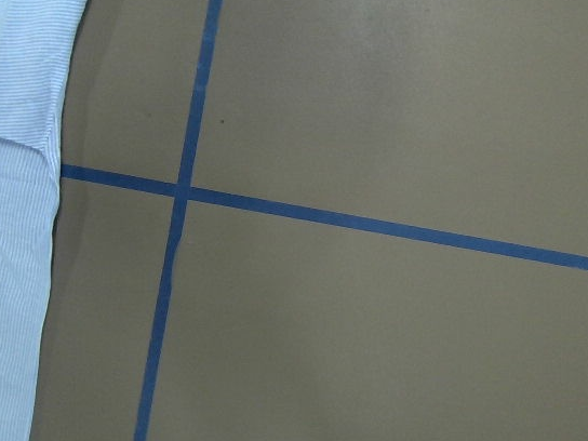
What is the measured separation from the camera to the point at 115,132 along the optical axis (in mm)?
379

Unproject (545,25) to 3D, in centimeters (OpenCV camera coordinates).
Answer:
(18.9, -14.7, 37.6)

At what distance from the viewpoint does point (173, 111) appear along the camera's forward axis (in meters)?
0.379

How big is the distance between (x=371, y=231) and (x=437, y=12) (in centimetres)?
17.1

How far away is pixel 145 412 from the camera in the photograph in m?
0.384

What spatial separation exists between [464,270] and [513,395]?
10.5 cm

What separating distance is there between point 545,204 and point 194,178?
0.879 feet

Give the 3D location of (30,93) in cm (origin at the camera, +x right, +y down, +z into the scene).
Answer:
(-19.1, -9.2, 36.7)

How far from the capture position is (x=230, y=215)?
38.0 cm

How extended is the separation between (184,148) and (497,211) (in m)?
0.243

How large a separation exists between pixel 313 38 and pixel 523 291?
0.250 metres

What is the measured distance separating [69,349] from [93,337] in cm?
2.0

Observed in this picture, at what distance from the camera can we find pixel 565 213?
0.378 meters

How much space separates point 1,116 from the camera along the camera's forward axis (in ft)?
1.212

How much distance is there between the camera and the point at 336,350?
382mm

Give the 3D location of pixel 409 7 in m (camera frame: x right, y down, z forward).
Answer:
(0.086, -0.160, 0.376)

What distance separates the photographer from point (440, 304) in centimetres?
38.0

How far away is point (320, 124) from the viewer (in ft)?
1.242
